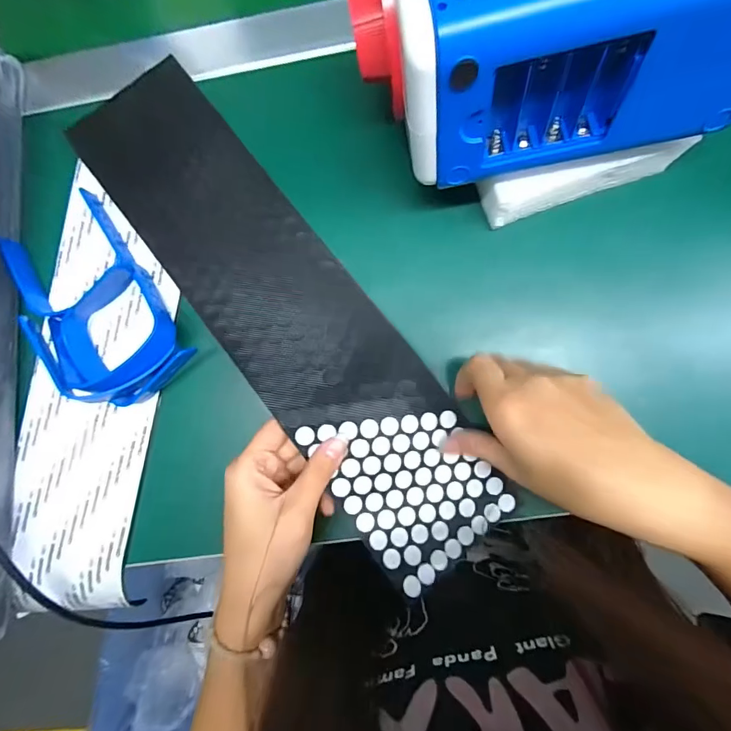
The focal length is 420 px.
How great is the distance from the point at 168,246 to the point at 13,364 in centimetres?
14.5

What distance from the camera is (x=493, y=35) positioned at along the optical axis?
0.558 ft

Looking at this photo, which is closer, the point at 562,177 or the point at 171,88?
the point at 562,177

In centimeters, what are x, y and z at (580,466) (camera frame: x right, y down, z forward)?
(10.5, 4.9, 20.3)

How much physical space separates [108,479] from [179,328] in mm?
121

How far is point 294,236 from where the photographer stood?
304 mm

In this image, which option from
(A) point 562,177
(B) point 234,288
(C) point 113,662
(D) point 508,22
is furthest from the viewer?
(C) point 113,662

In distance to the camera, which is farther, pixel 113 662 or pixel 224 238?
pixel 113 662

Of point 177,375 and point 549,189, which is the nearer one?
point 549,189

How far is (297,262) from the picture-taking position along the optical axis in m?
0.302

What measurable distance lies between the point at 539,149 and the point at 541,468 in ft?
0.568

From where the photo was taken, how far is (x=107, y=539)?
0.302 m

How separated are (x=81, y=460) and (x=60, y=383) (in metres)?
0.068

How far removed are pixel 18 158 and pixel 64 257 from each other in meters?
0.084

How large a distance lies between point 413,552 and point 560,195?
0.817ft

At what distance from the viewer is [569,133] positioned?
225 mm

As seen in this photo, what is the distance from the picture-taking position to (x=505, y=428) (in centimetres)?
22.2

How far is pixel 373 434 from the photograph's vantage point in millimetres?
269

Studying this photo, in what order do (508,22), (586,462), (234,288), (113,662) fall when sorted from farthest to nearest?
(113,662), (234,288), (586,462), (508,22)

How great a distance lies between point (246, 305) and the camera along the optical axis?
288 mm

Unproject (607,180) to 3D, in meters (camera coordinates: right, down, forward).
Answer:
(0.156, -0.119, 0.270)

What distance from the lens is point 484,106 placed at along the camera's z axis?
19.8cm

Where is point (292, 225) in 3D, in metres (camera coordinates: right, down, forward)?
(-0.053, -0.102, 0.305)
